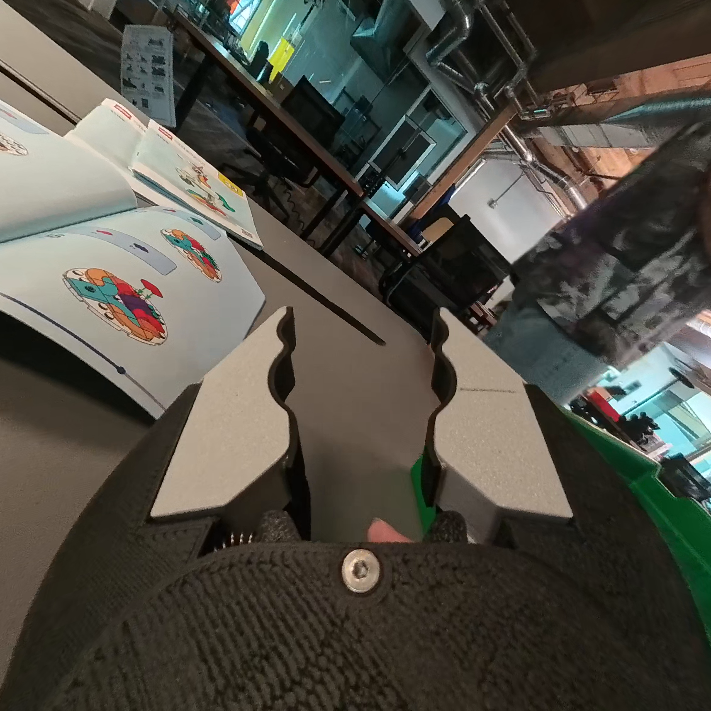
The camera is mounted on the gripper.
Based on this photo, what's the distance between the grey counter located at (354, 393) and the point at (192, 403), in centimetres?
Approximately 20.5 centimetres.
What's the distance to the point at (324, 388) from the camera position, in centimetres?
Approximately 26.2 centimetres.
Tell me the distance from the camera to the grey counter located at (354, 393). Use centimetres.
Approximately 28.8 centimetres.
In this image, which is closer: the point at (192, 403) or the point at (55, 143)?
The point at (192, 403).
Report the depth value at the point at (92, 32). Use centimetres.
Approximately 295.3 centimetres.
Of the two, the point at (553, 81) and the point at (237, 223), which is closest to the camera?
The point at (237, 223).
